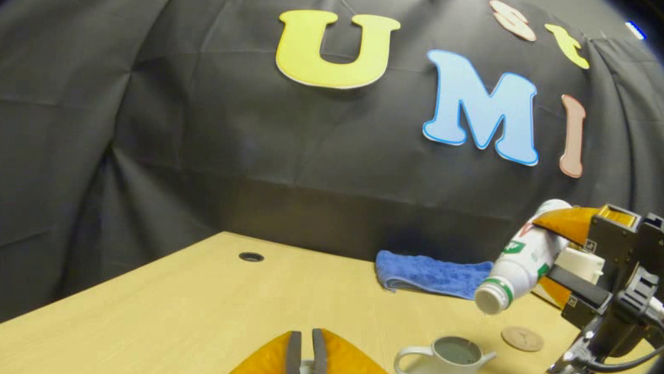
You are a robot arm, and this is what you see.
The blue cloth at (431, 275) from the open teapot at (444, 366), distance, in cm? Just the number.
41
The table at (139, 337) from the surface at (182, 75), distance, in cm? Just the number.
78
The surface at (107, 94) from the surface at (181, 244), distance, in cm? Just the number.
60
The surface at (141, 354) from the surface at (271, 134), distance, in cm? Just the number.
63
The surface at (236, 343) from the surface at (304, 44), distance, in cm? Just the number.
82
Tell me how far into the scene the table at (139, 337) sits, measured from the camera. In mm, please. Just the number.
187
